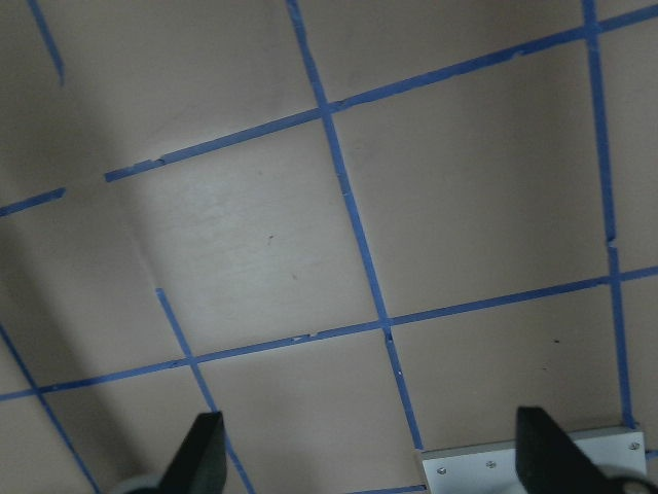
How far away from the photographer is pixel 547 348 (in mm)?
528

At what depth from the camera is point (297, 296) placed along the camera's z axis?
0.544 metres

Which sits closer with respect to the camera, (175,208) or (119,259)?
(175,208)

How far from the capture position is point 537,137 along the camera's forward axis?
0.445m

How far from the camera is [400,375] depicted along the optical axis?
566 millimetres

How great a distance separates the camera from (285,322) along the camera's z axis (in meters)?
0.559

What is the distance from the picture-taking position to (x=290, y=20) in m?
0.434

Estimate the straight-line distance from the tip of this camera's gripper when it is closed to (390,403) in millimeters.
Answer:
449

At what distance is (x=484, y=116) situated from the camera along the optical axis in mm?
444

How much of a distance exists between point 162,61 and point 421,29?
9.69 inches

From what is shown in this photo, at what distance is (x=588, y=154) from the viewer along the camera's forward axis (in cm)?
44.5

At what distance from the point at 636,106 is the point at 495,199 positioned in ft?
0.471

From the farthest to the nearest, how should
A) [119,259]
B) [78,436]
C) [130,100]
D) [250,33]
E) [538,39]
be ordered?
[78,436] → [119,259] → [130,100] → [250,33] → [538,39]

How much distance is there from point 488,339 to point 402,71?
0.986 ft

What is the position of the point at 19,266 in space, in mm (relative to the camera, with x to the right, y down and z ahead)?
(-378, 23, 577)

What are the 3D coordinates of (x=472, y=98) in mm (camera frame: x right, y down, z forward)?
(130, -137, 439)

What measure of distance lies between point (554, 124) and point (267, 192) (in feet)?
0.932

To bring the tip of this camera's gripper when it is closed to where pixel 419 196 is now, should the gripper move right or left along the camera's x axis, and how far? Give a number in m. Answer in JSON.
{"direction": "right", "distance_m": 0.078}

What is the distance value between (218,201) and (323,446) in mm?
346

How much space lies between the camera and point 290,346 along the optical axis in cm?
57.1

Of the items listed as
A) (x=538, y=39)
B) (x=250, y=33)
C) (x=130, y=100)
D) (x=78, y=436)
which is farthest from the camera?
(x=78, y=436)

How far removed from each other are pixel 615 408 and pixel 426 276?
27.4 centimetres

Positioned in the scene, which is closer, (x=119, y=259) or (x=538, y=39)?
(x=538, y=39)

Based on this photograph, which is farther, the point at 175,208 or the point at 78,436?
the point at 78,436

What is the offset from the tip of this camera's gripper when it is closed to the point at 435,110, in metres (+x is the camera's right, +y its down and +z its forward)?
(0.086, -0.185, 0.288)

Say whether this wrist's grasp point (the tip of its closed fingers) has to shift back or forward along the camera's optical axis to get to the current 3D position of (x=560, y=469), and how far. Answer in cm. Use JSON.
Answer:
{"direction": "back", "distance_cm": 4.4}

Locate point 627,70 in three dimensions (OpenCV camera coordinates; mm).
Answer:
(258, -154, 414)
